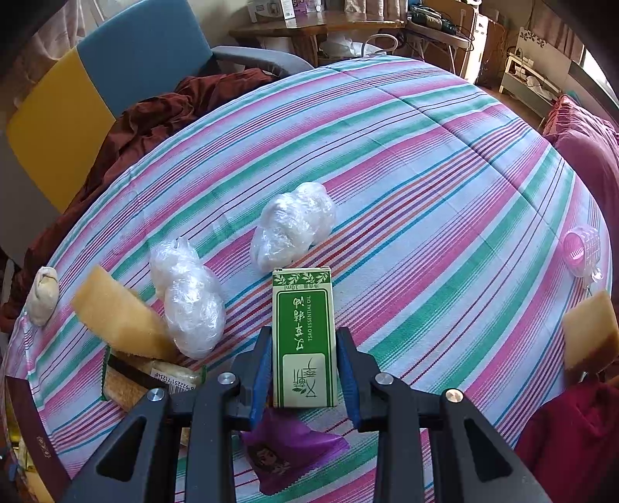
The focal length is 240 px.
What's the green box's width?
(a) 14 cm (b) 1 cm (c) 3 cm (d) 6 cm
(c) 3 cm
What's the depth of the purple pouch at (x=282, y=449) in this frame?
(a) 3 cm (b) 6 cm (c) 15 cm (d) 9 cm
(d) 9 cm
